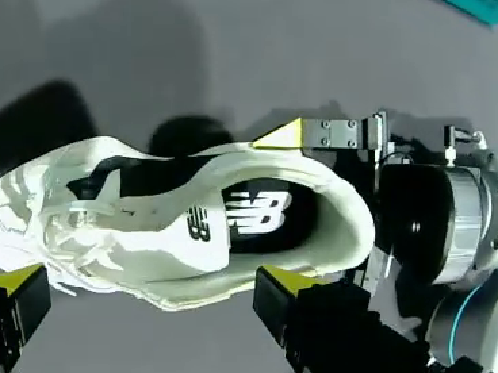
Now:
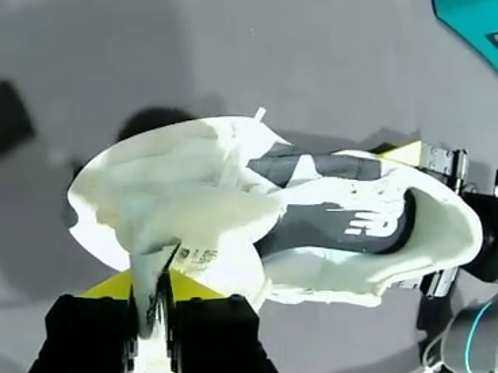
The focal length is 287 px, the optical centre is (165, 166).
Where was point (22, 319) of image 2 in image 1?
out of view
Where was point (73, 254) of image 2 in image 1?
hidden
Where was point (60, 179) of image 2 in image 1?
out of view
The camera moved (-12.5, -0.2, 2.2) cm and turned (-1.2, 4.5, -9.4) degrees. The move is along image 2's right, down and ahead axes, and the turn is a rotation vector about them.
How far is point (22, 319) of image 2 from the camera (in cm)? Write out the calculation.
In image 1: out of view, so can't triangulate
Depth by eye ≈ 23.4 cm
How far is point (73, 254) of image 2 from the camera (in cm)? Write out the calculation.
In image 1: hidden, so can't triangulate
Depth by eye ≈ 22.3 cm
